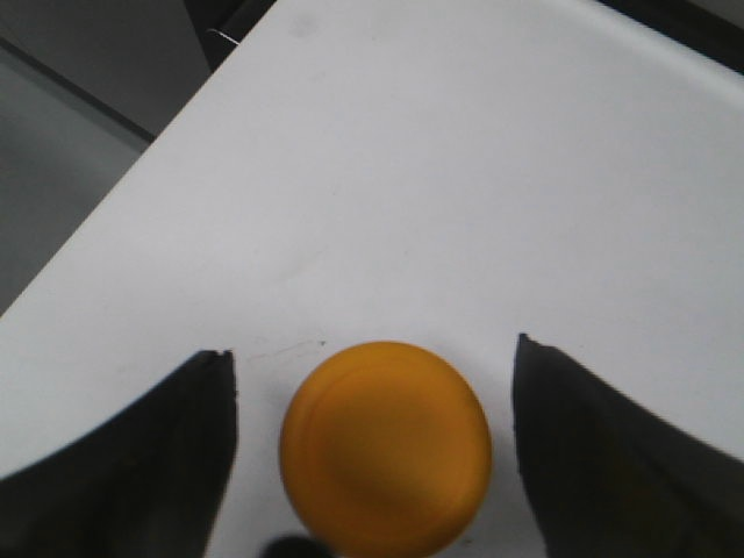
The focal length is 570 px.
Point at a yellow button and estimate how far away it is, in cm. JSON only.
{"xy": [386, 444], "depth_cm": 10.3}
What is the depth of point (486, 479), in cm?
10.3
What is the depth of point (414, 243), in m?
0.195
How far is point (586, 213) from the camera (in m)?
0.201
